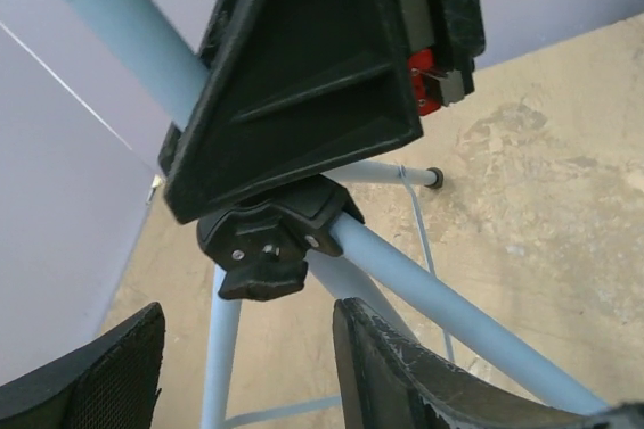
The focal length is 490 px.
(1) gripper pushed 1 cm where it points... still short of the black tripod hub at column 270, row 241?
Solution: Yes.
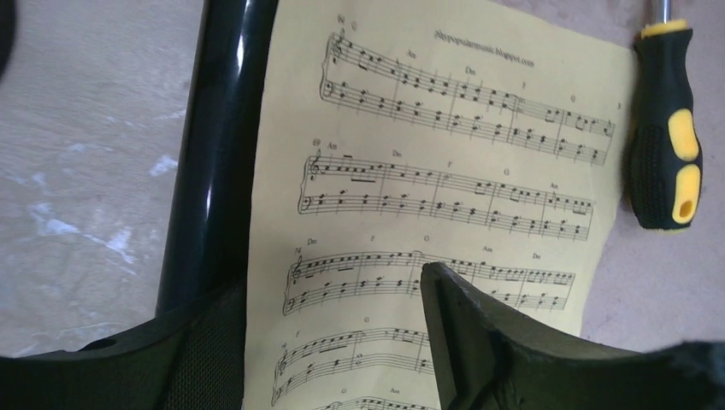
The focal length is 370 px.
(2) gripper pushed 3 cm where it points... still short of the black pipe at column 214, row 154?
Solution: No.
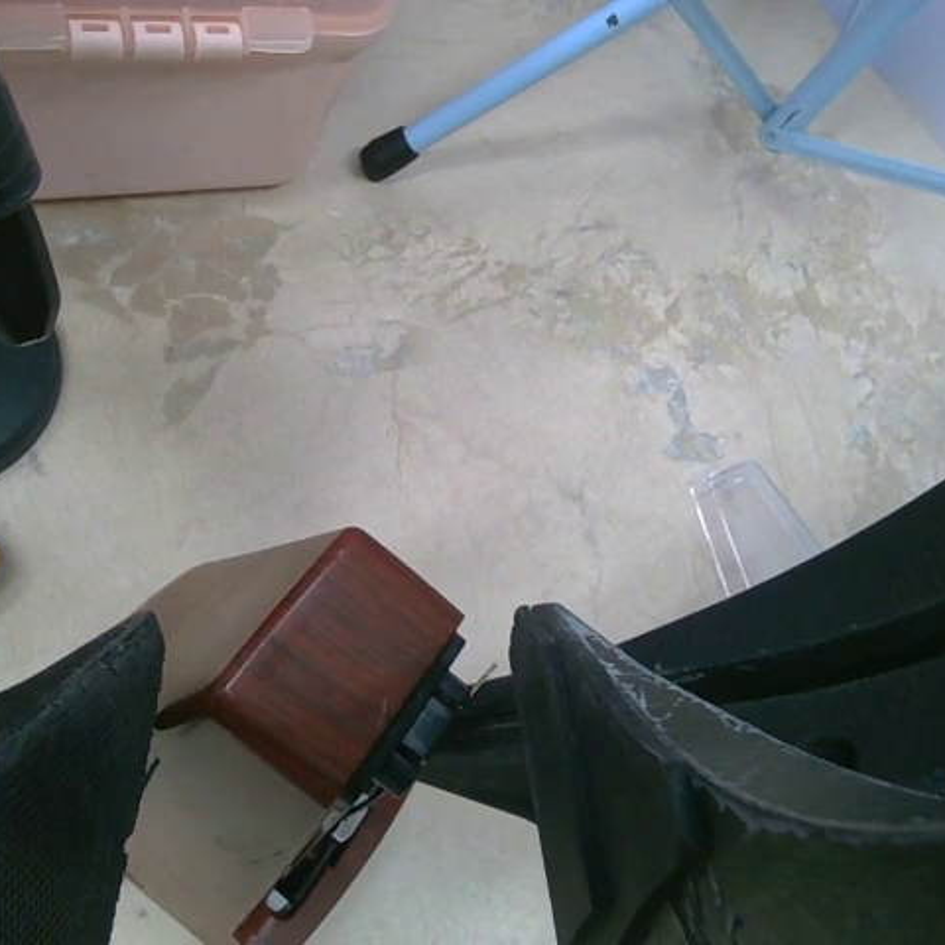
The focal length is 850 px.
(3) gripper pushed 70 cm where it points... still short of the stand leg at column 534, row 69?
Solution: No.
